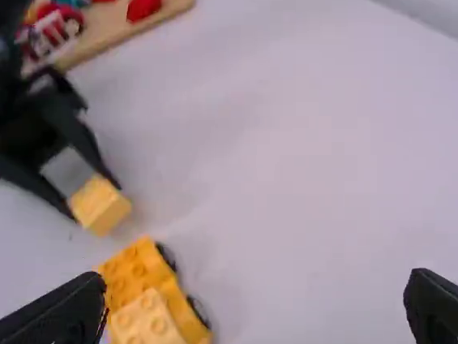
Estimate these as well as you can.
> Which direction on screen, down or up, brings the wooden tray at pixel [109, 29] to the yellow block at pixel [97, 204]?
Down.
> Is the yellow block at pixel [97, 204] farther from the camera or closer to it than the wooden tray at pixel [109, 29]?
Closer.
> Estimate the width of the yellow block at pixel [97, 204]: is it above 2.1 centimeters?
Yep.
